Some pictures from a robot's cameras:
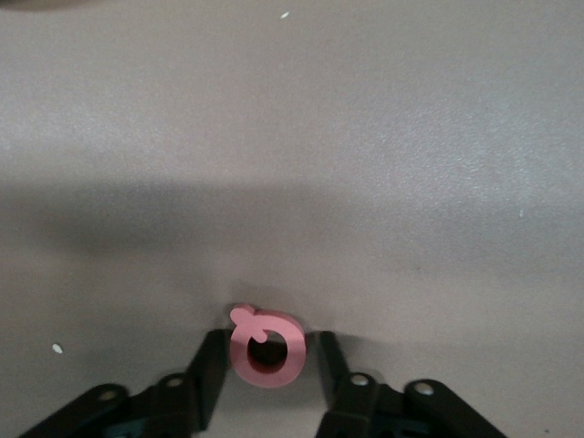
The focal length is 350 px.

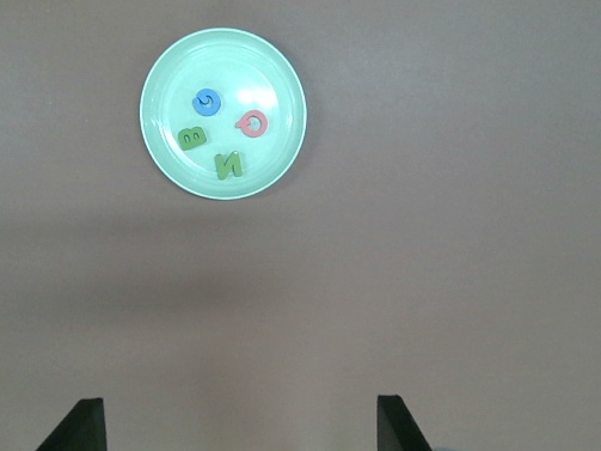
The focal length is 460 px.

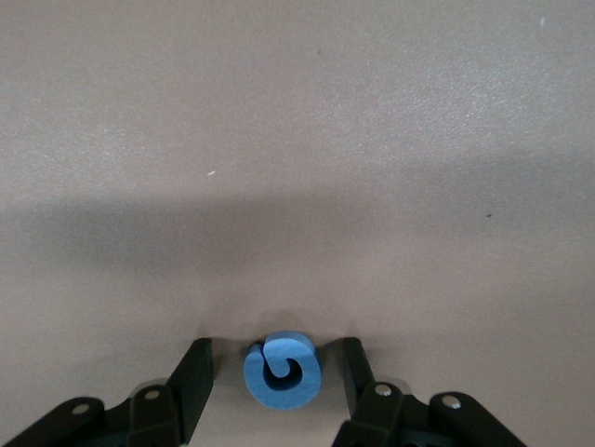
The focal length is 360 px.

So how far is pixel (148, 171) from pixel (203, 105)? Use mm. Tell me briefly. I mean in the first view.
Measured in 3D, the distance from pixel (148, 171) to pixel (203, 105) is 37 mm.
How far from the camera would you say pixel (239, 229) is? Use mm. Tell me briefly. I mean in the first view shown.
The depth of pixel (239, 229) is 152 mm.
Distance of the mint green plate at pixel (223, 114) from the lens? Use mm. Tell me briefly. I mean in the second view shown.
The camera sees the mint green plate at pixel (223, 114) at a depth of 566 mm.
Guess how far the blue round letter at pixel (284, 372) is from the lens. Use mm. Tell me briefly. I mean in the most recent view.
Looking through the camera, the blue round letter at pixel (284, 372) is about 145 mm away.
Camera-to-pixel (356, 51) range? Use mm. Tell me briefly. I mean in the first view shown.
Pixel (356, 51) sits 144 mm from the camera.
